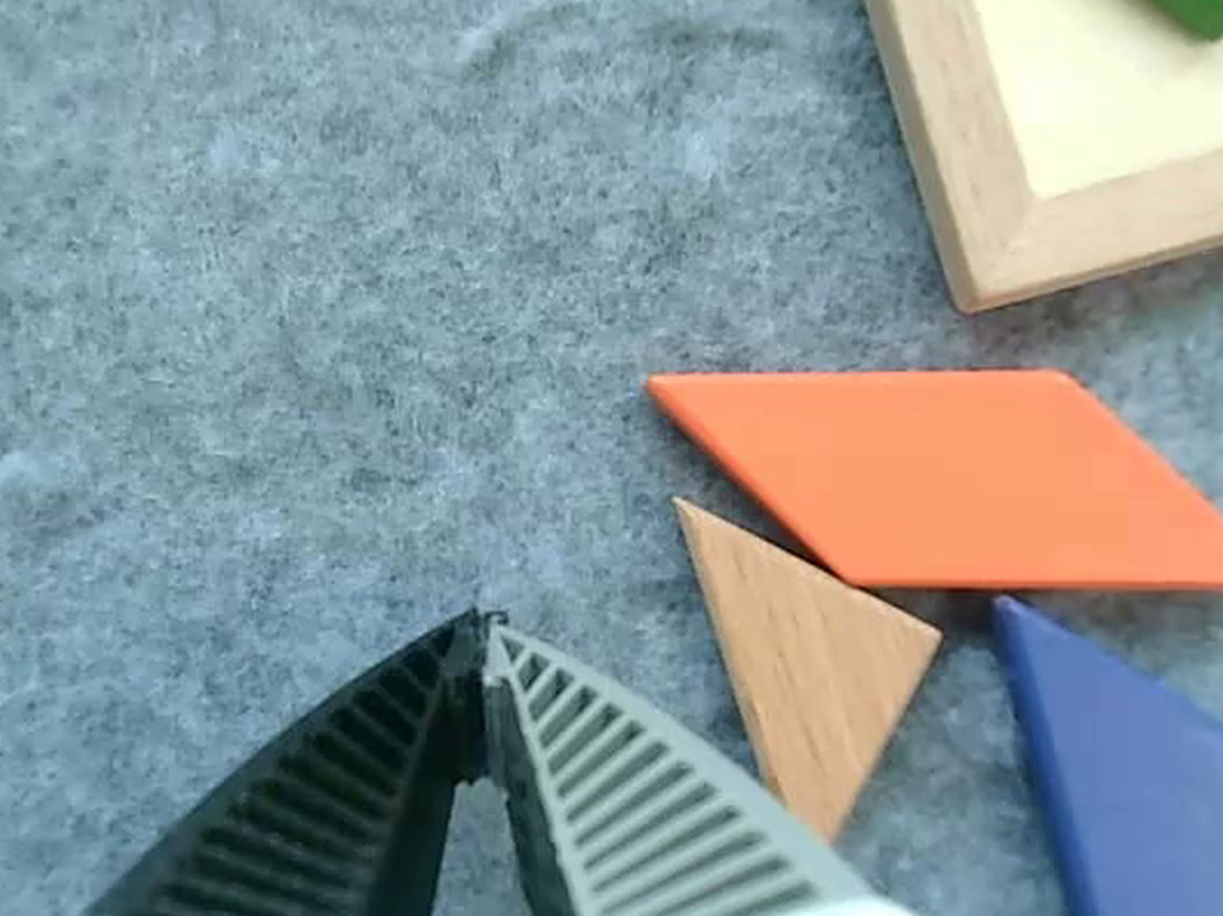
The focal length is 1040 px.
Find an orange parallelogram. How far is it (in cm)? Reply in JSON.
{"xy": [914, 478], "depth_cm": 12.0}
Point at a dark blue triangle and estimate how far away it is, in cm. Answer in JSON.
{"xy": [1154, 797], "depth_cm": 11.4}
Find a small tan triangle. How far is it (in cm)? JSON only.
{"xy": [827, 663], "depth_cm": 12.0}
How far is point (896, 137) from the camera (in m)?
0.132
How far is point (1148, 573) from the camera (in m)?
0.116
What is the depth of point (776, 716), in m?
0.120
